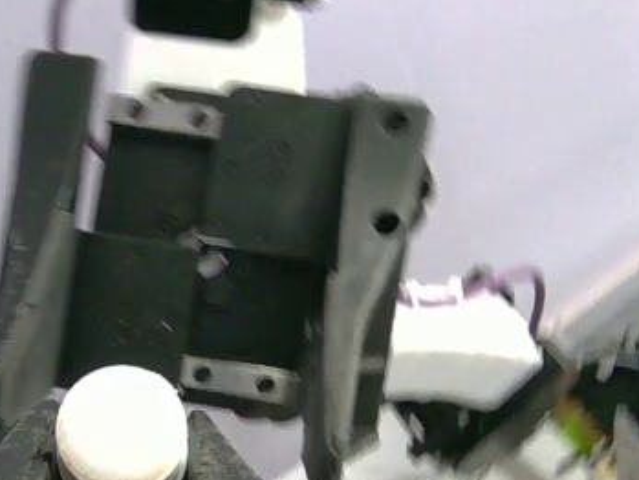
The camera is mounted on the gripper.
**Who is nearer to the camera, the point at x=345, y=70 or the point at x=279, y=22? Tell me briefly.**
Looks like the point at x=279, y=22.

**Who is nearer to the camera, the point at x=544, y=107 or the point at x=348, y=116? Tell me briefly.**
Looks like the point at x=348, y=116.

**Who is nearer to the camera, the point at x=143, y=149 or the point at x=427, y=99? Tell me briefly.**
Looks like the point at x=143, y=149.

